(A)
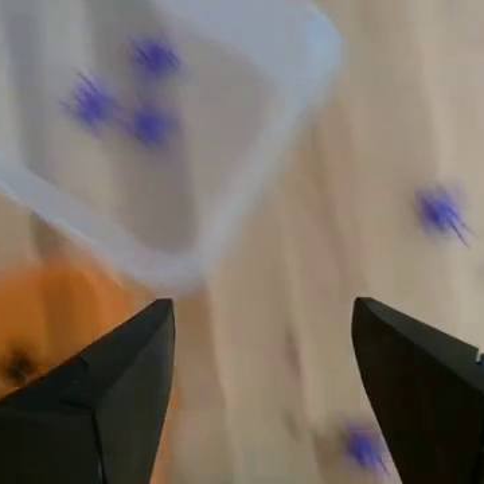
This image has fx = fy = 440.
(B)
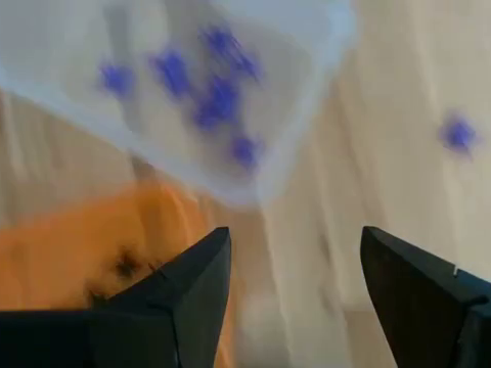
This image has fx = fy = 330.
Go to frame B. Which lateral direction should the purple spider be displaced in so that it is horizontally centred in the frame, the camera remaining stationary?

right

